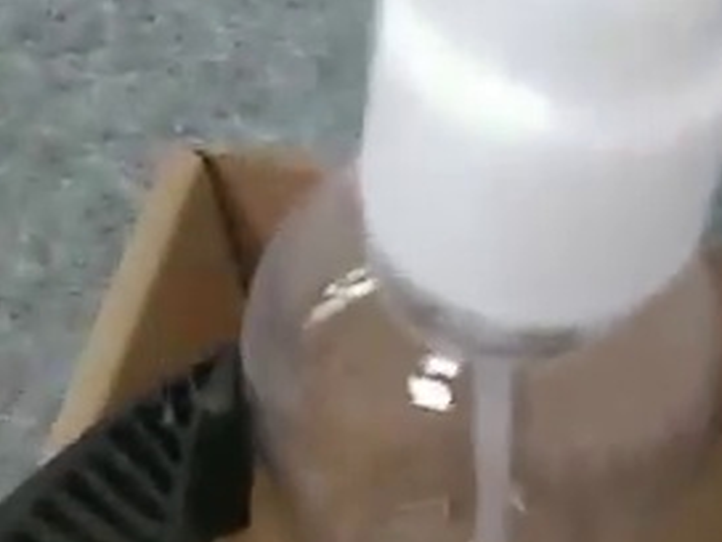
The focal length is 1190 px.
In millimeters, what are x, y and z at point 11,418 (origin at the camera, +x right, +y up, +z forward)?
(-59, -25, 208)

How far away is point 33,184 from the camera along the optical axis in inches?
8.99

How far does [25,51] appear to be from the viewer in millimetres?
242

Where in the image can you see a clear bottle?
(436, 415)

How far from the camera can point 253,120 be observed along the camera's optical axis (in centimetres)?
23.7

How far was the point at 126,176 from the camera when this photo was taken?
0.754 feet

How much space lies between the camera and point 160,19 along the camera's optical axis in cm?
24.8

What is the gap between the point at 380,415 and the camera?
0.113m

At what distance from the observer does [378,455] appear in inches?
4.55

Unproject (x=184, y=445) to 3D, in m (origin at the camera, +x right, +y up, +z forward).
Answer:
(-0.016, -0.016, 0.113)

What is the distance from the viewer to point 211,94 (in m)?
0.239
